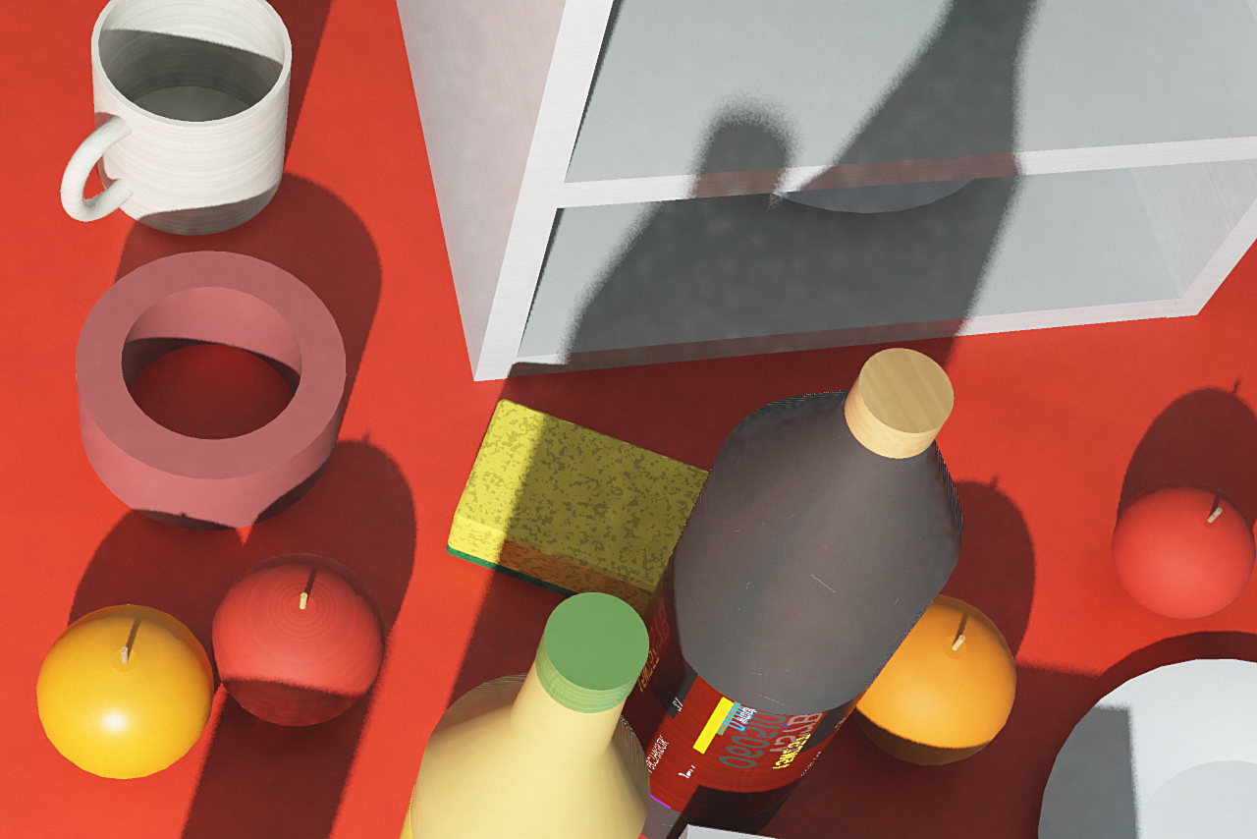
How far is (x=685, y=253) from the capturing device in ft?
3.341

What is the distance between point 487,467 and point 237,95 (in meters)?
0.244

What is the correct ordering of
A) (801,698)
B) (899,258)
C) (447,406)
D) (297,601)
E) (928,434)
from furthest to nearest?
(899,258) → (447,406) → (297,601) → (801,698) → (928,434)

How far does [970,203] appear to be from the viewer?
3.497 feet

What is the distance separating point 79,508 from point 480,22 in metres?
0.270

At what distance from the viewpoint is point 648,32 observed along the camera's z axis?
2.960 ft

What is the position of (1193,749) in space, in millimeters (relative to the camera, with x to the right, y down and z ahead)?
(253, 147, 950)

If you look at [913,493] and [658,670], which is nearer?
[913,493]

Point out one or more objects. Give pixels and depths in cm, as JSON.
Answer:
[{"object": "bottle", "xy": [792, 590], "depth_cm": 68.6}]

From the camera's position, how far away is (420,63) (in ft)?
3.396

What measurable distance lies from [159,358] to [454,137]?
6.58 inches

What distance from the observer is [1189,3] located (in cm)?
97.1

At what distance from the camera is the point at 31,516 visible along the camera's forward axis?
90.8cm

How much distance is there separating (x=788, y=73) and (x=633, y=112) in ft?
0.242

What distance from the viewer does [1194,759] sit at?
94.9 cm

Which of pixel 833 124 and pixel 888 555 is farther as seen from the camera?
pixel 833 124

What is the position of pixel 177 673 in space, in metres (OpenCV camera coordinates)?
(-0.175, 0.099, 0.825)

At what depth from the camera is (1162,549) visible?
94.7cm
